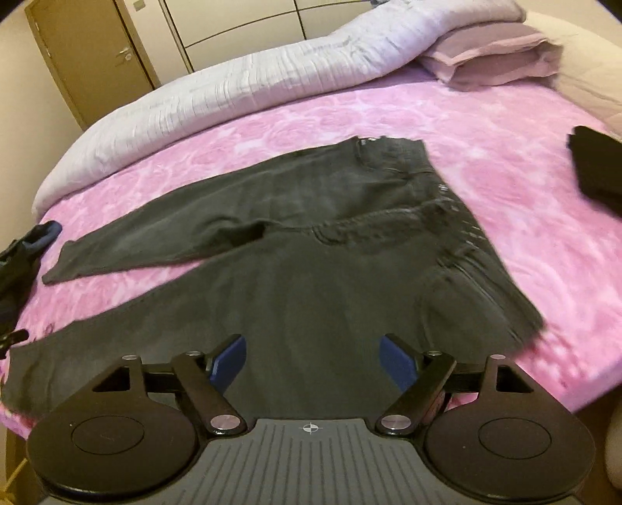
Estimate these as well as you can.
- Do you think the surface at <73, 291> or the surface at <430, 323> is closer to the camera?
- the surface at <430, 323>
- Is the surface at <559, 244> set back farther from the camera than the surface at <262, 164>? Yes or no?
- no
- How far from the camera would you say the surface at <369, 357> is (m)? No need to be exact.
- 0.24 m
- What's the camera depth reading for the surface at <256, 290> (m)? No need to be exact.
- 0.31 m
- distance camera the surface at <456, 138>
(in m) No need to be exact.
- 0.48 m
- How far apart are the surface at <369, 357> and the surface at <559, 244> in real space, point to point (m)? No need to be exact.
- 0.30 m
- Now find how far the surface at <262, 164> is from the surface at <256, 290>. (in m) No need to be exact.
- 0.29 m
